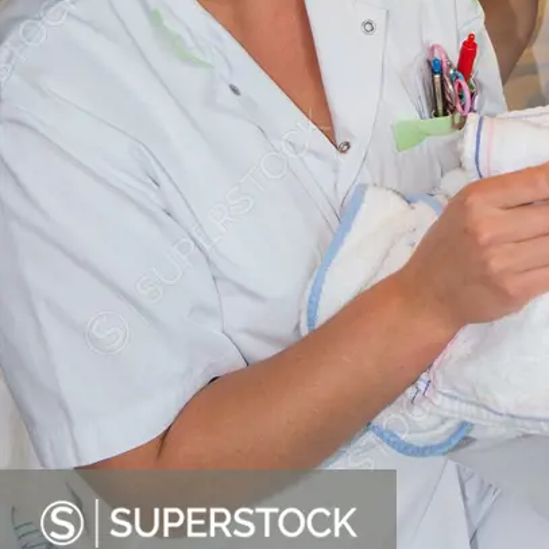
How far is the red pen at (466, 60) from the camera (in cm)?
145.6
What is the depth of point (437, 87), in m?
1.421
